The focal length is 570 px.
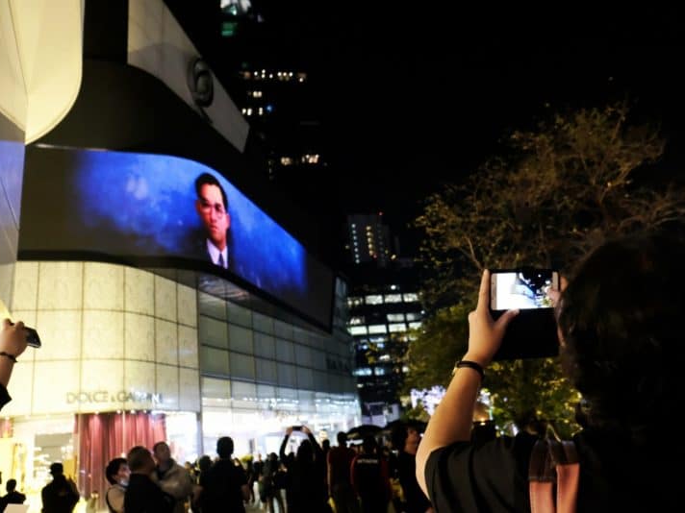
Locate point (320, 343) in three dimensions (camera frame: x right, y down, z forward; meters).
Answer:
(-1.85, 7.47, 48.70)

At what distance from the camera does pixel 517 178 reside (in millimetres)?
14552

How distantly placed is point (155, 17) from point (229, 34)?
55.8 m

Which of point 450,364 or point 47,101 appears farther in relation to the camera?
point 450,364

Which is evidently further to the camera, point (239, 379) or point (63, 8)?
point (239, 379)

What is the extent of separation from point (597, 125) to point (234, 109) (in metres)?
26.4

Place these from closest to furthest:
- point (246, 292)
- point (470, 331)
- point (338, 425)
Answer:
point (470, 331) < point (246, 292) < point (338, 425)

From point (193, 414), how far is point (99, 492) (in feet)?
20.0

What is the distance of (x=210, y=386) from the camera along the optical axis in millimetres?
28484

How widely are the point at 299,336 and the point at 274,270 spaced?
9227 millimetres

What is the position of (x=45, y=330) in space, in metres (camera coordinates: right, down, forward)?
(-10.73, 2.70, 20.74)

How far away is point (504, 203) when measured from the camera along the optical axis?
49.6 feet

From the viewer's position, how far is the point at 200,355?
2743 centimetres

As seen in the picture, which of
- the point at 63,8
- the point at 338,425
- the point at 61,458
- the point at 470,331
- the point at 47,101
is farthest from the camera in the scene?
the point at 338,425

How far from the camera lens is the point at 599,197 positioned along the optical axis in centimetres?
1372

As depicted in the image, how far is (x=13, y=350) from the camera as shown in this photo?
2.21 meters

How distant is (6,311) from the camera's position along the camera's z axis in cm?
528

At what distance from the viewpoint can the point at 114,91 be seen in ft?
73.9

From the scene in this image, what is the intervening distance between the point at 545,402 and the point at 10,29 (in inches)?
694

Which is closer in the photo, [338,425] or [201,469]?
[201,469]

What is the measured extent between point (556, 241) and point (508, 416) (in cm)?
932

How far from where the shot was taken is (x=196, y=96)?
2913 centimetres

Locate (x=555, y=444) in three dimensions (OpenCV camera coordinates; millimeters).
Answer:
(389, 344, 1028)
